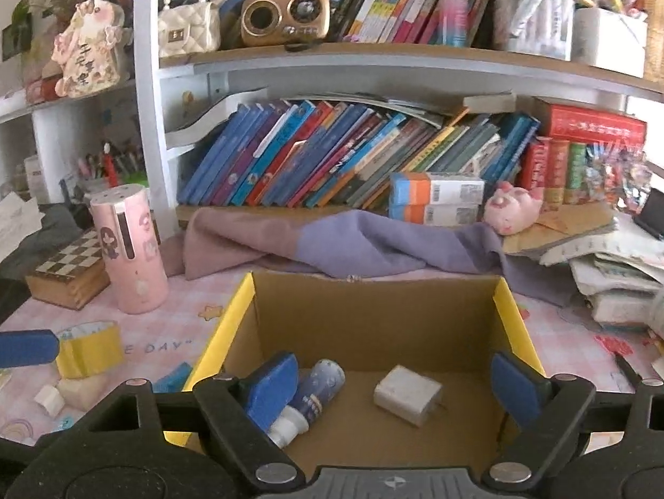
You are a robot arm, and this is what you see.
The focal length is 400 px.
farther target (the small white box located at (608, 40), the gold tape roll located at (90, 349)) ... small white box
the white charger cube located at (410, 395) grip opening (cm) ... 5.3
